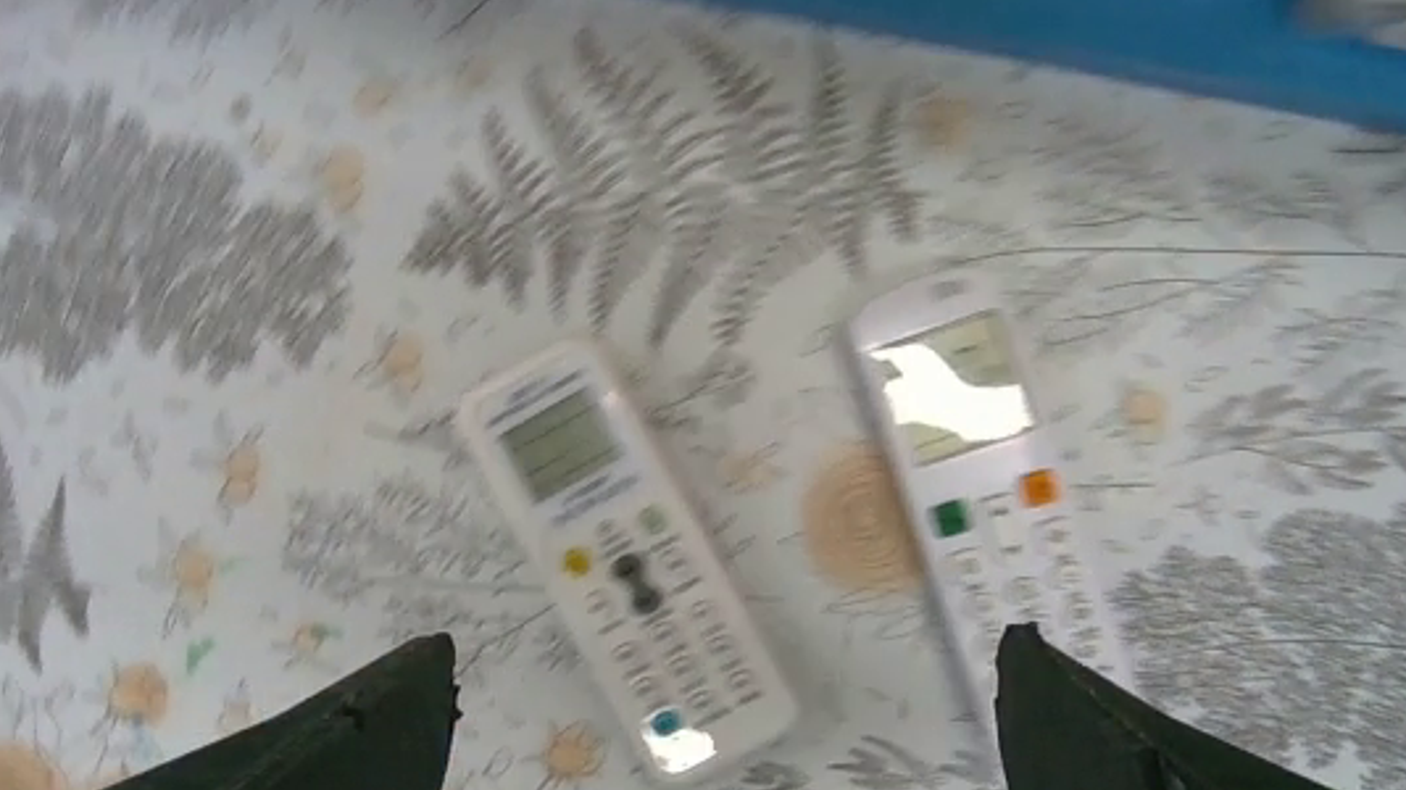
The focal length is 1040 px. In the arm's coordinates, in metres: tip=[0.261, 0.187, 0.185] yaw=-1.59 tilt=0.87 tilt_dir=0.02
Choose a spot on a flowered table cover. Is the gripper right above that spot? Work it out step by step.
Flowered table cover: at (246, 177)
Where the gripper would land: (760, 590)
Gap right in the picture ≈ -0.158 m
Gap up in the picture ≈ 0.127 m
Picture right, in the arm's axes = (cos(yaw), sin(yaw)) = (cos(-1.59), sin(-1.59)) = (-0.019, -1.000)
Picture up, in the arm's axes = (-sin(yaw), cos(yaw)) = (1.000, -0.019)
Move = gap right × picture right + gap up × picture up = -0.158 × (-0.019, -1.000) + 0.127 × (1.000, -0.019) = (0.130, 0.156) m
New position = tip + move = (0.261, 0.187) + (0.130, 0.156) = (0.391, 0.343) m
Length of the move = √(0.130² + 0.156²) = 0.203 m
Lined up (within 0.02 m)? 0.203 ≥ 0.02, so no
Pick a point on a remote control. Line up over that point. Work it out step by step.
Remote control: at (609, 530)
Where the gripper would land: (760, 590)
Gap right in the picture ≈ -0.042 m
Gap up in the picture ≈ 0.018 m
Picture right, in the arm's axes = (cos(yaw), sin(yaw)) = (cos(-1.59), sin(-1.59)) = (-0.019, -1.000)
Picture up, in the arm's axes = (-sin(yaw), cos(yaw)) = (1.000, -0.019)
Move = gap right × picture right + gap up × picture up = -0.042 × (-0.019, -1.000) + 0.018 × (1.000, -0.019) = (0.019, 0.042) m
New position = tip + move = (0.261, 0.187) + (0.019, 0.042) = (0.280, 0.229) m
Length of the move = √(0.019² + 0.042²) = 0.046 m
Lined up before moving (within 0.02 m)? 0.046 ≥ 0.02, so no
